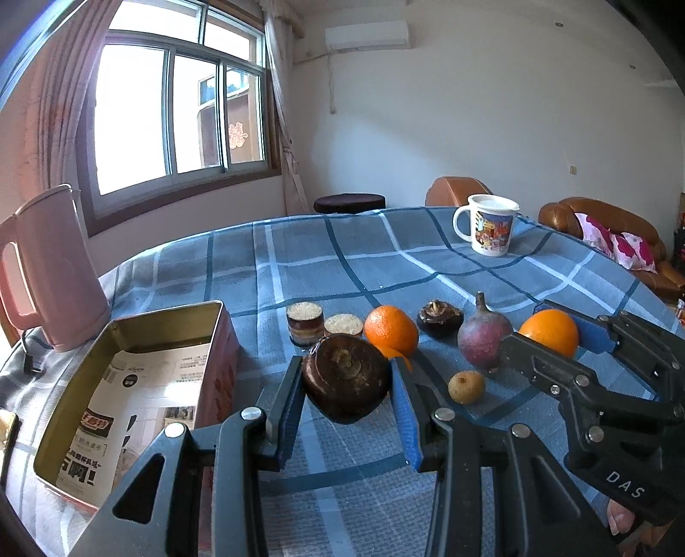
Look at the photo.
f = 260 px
**If the camera were level and pointing due south, would the smaller orange fruit near (550, 327) be toward the east or west?**
west

**If we want the smaller orange fruit near (550, 327) and the dark brown fruit near (346, 374) less likely to touch, which way should the smaller orange fruit near (550, 327) be nudged sideways in the picture, right or left?**
right

